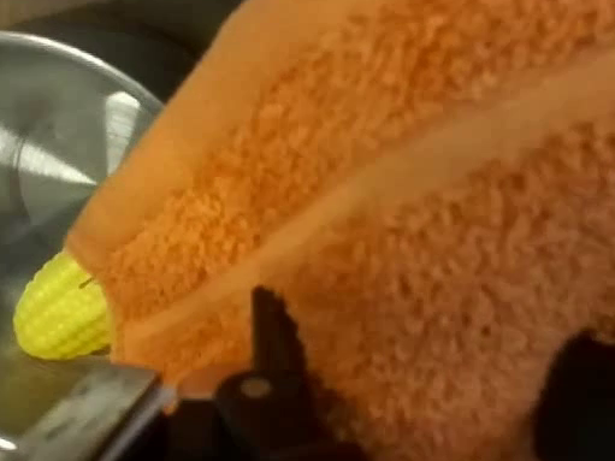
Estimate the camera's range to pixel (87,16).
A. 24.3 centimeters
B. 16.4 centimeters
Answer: A.
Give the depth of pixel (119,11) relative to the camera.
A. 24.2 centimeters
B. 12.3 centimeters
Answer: A.
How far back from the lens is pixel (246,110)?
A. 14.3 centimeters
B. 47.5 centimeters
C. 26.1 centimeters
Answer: A.
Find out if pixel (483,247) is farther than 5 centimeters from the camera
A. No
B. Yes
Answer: B.
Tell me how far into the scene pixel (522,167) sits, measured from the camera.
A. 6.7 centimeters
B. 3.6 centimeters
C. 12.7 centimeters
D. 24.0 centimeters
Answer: C.
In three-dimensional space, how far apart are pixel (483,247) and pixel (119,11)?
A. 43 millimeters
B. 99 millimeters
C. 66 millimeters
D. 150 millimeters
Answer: D.
